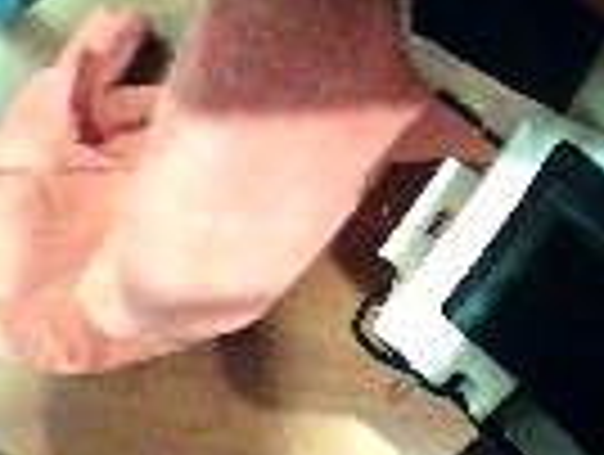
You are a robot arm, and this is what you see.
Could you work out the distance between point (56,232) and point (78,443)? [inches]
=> roughly 6.8 inches
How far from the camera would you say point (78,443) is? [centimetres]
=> roughly 19.4 centimetres
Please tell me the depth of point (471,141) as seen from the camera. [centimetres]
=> roughly 19.6 centimetres
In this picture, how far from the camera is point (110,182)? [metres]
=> roughly 0.236 metres
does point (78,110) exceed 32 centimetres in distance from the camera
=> nope
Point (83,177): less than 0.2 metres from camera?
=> nope
